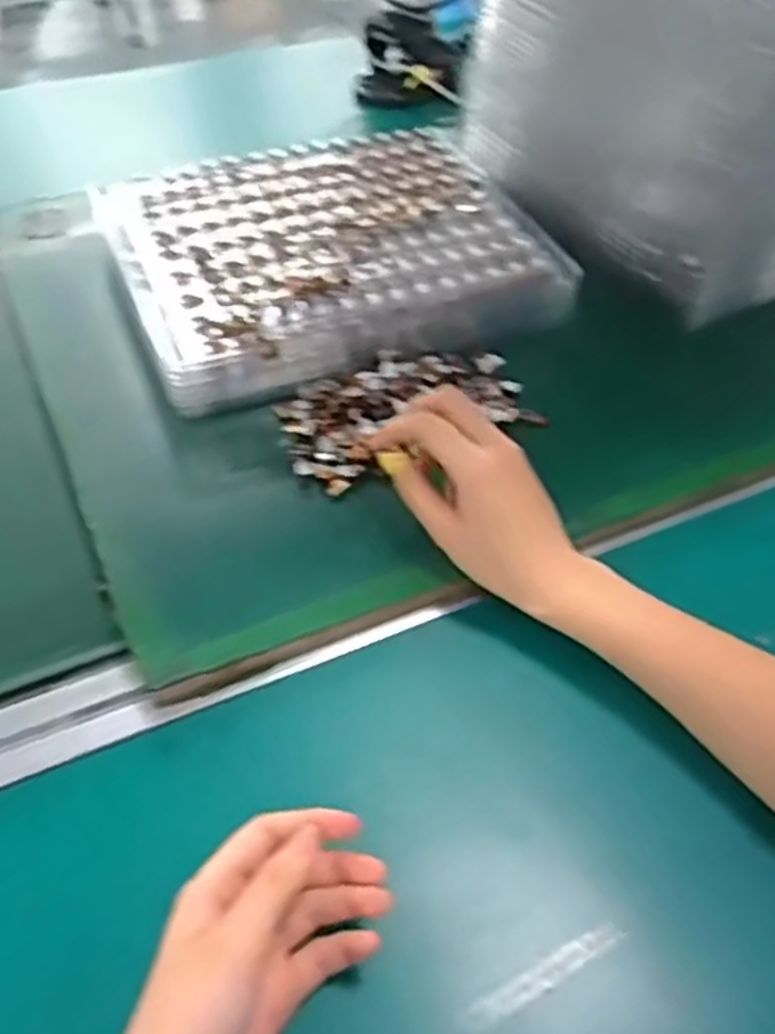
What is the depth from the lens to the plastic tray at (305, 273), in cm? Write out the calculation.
Edges: (136, 320), (535, 220)
Actual span parallel to the image plane ≈ 29.5 cm
Span in the image = √((535 − 136)² + (320 − 220)²) = 411 px
Focal length ≈ 850 px
Depth = focal length × actual span / span in the image = 850 × 29.5 / 411 = 61.0 cm
